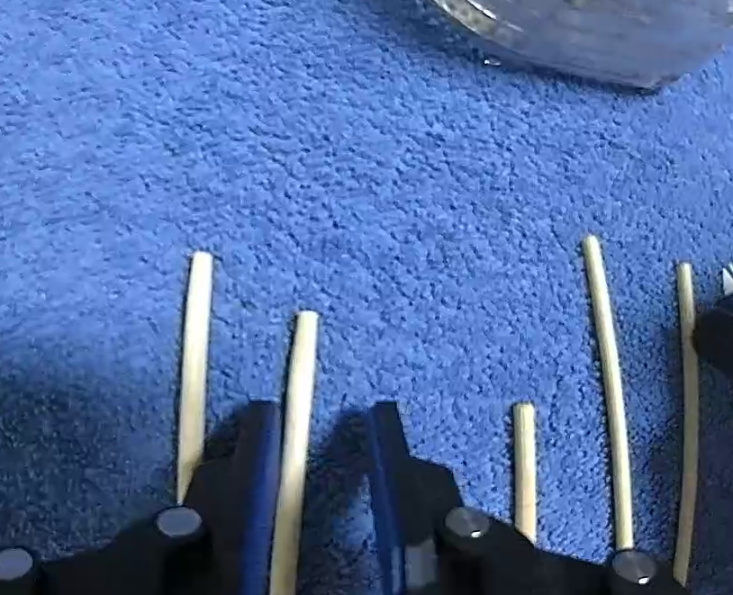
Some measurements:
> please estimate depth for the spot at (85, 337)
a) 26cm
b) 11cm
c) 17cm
b
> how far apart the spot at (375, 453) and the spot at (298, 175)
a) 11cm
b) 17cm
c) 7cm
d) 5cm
c
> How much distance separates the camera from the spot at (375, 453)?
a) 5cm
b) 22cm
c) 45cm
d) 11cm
d
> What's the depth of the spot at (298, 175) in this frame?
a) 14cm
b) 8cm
a
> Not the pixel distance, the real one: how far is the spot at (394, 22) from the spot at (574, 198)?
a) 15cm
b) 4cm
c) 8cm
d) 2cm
c
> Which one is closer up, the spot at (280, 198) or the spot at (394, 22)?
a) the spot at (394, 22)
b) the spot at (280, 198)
b
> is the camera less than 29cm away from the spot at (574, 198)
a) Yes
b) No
a
